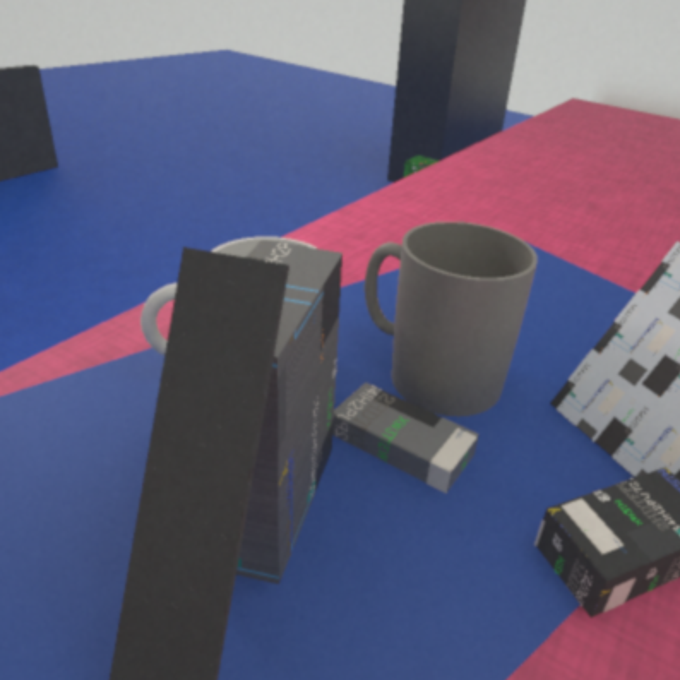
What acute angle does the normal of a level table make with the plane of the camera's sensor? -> 34 degrees.
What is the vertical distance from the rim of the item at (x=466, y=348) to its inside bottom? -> 10.8 cm.
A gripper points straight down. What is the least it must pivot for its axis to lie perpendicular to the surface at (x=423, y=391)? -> 87 degrees.
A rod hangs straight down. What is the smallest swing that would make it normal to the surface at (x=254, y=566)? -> 90 degrees.
